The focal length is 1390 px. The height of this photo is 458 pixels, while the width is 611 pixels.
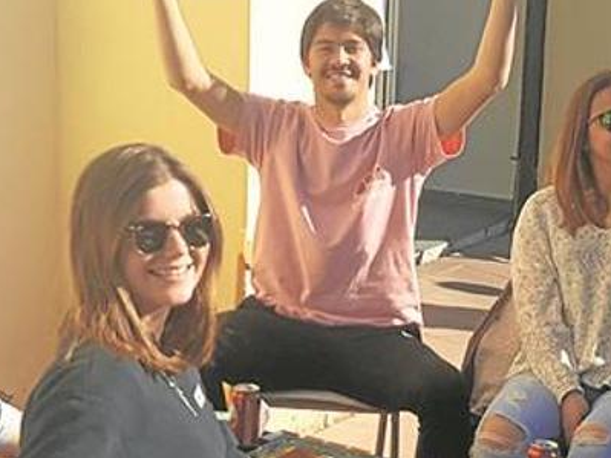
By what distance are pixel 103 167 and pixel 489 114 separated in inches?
244

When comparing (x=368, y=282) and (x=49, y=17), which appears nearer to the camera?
(x=368, y=282)

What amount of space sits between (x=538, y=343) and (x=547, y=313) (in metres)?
0.08

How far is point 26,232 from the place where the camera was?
4.66 m

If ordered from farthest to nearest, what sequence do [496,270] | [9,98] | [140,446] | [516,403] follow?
[496,270]
[9,98]
[516,403]
[140,446]

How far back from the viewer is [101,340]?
221 cm

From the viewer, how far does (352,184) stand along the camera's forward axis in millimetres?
3814

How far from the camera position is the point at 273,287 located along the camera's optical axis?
3912 mm

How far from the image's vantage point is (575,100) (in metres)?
3.50

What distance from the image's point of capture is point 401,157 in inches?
151

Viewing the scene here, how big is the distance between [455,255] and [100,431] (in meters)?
5.80

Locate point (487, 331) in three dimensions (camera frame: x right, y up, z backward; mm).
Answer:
(503, -283, -3823)

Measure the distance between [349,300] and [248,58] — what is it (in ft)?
3.49

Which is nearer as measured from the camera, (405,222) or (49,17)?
(405,222)

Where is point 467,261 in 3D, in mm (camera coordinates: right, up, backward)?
(894, -177, -7644)

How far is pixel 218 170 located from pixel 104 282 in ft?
7.85

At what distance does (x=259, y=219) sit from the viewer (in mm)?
3935

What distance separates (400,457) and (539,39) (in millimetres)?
4070

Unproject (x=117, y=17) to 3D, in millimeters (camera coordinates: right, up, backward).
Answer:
(-622, 699, -4668)

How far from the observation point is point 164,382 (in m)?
2.30

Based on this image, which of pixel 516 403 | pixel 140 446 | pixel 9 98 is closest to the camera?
pixel 140 446

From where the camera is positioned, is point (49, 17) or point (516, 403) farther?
point (49, 17)

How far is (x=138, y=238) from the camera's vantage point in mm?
2311
